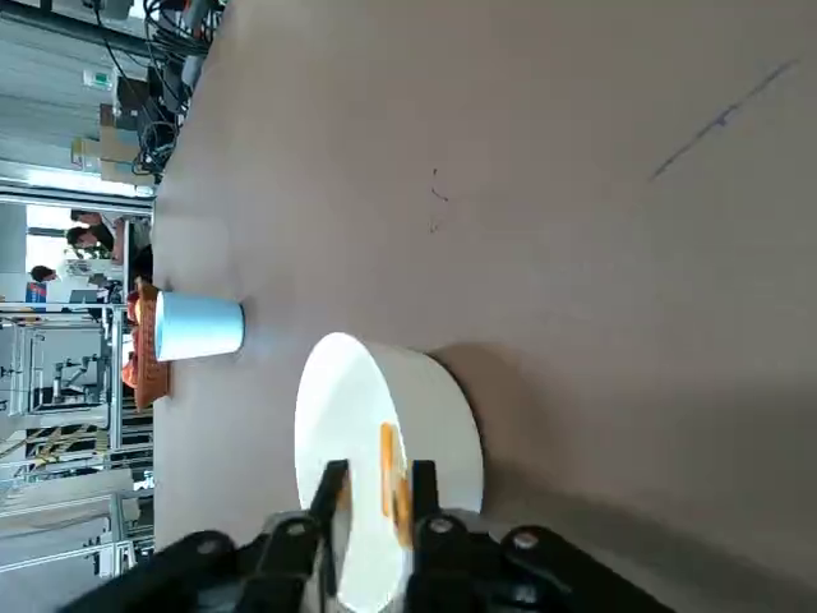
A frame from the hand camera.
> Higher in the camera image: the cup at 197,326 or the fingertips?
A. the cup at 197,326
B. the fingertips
A
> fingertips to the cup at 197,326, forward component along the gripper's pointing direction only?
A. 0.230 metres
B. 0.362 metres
B
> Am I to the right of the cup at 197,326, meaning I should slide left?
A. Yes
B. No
A
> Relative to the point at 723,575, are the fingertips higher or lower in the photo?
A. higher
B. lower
A
